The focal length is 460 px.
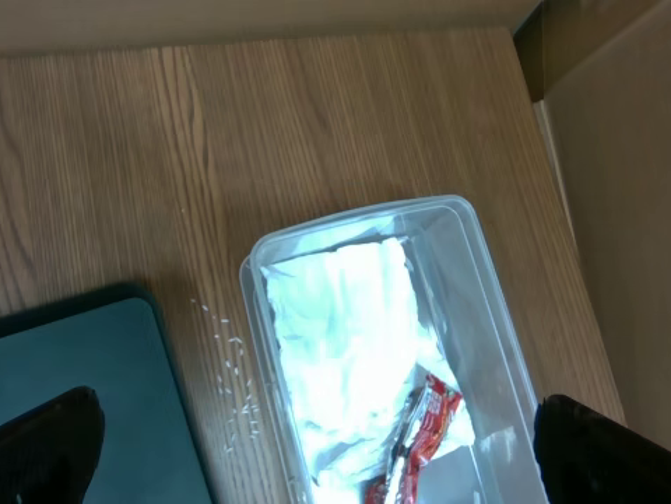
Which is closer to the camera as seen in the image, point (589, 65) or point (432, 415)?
point (432, 415)

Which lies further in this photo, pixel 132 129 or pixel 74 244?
pixel 132 129

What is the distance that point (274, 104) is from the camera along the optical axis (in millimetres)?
454

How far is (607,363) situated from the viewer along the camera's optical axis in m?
0.50

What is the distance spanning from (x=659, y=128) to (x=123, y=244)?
50.7 cm

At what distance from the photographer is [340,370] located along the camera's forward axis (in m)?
0.40

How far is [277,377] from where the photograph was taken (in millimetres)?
372

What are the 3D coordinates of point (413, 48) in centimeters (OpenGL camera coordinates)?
(8.7, 22.9, -51.2)

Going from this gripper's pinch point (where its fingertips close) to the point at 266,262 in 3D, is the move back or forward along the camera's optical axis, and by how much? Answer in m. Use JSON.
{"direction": "forward", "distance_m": 0.296}

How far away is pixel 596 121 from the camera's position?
1.649 feet

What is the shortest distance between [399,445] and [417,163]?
0.913 feet

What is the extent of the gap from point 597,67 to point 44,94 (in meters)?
0.56

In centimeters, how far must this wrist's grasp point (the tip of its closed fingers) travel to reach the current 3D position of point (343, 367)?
31.5

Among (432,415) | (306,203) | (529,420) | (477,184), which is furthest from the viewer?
(477,184)

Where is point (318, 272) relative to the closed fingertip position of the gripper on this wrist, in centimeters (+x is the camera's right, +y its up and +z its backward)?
(-1.2, 1.6, -31.8)

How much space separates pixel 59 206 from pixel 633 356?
23.01 inches

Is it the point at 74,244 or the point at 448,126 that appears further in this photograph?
the point at 448,126

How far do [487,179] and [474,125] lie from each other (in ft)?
0.21

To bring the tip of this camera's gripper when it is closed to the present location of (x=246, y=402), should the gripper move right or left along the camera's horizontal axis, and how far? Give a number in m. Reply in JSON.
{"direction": "left", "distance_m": 0.074}

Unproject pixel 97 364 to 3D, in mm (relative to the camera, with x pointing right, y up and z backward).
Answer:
(-197, -93, -367)

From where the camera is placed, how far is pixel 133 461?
360 mm

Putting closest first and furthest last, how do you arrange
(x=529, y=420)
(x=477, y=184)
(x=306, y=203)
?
(x=529, y=420)
(x=306, y=203)
(x=477, y=184)

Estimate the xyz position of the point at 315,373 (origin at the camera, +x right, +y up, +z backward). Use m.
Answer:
(-0.018, -0.105, -0.396)

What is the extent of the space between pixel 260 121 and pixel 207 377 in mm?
247

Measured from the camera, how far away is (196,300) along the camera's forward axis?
400mm

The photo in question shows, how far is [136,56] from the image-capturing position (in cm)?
42.7

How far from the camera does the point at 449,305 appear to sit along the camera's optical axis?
0.43 metres
